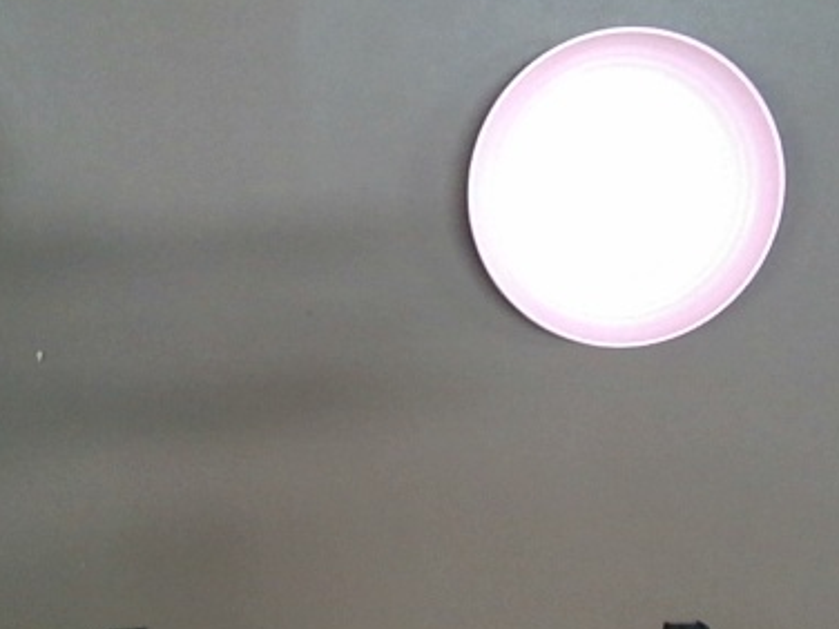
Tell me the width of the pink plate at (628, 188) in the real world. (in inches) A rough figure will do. 8 inches
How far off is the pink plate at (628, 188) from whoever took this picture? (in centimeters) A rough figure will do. 55 centimeters
